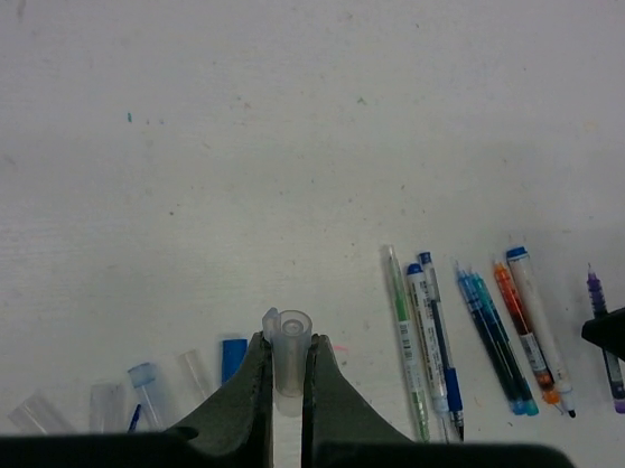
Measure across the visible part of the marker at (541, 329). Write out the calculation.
Actual size ≈ 13.8 cm
Edges: (514, 247), (571, 417)
Size in the image = √((571 - 514)² + (417 - 247)²) = 179 px
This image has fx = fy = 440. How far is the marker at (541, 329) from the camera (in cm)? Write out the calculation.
Depth = focal length · actual size / size in the image = 440 · 13.8 / 179 = 33.9 cm
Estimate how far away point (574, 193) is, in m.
0.379
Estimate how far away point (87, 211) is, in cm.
25.2
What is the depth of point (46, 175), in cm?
24.7
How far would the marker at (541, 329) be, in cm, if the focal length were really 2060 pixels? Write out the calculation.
Depth = focal length · actual size / size in the image = 2060 · 13.8 / 179 = 158.8 cm
